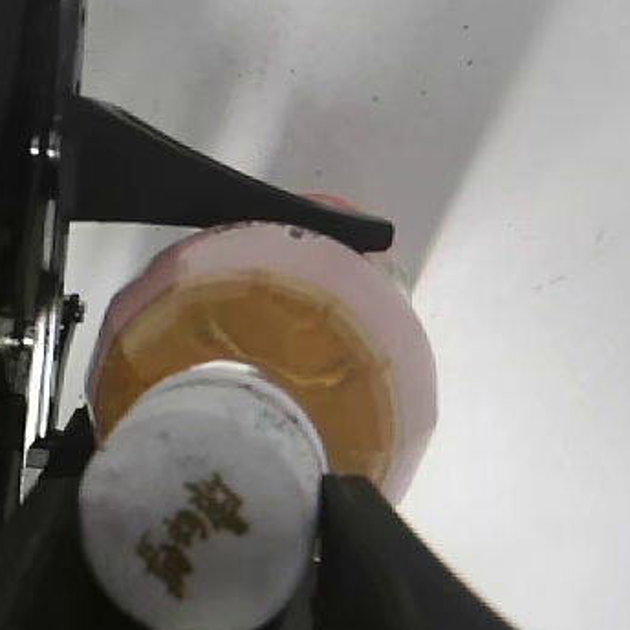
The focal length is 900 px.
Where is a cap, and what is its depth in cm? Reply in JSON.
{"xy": [204, 522], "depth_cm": 10.3}
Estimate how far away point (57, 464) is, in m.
0.19
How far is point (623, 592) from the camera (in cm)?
31.6
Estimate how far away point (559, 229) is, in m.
0.28
